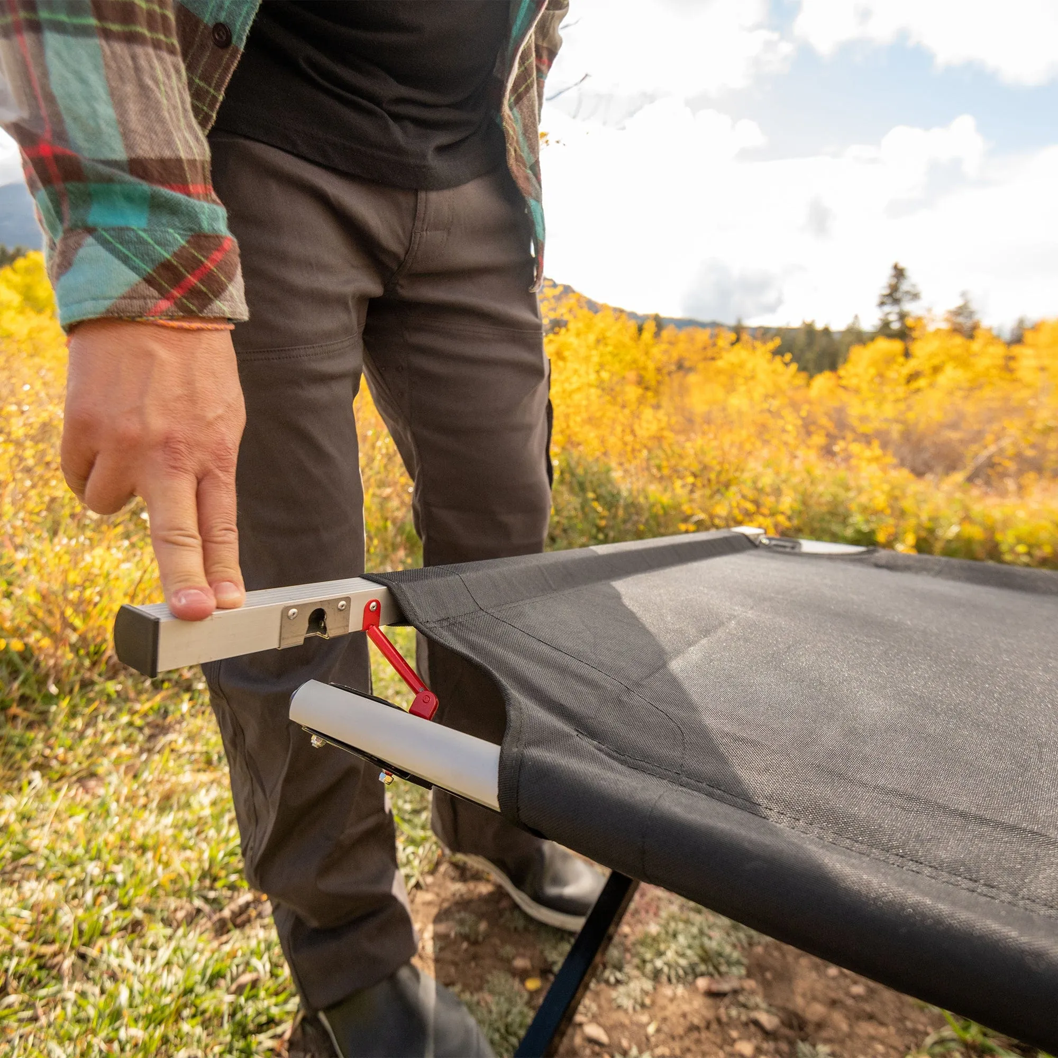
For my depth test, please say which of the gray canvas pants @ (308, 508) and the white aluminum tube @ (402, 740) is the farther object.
the gray canvas pants

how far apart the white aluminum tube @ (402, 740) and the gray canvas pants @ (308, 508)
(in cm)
30.4cm

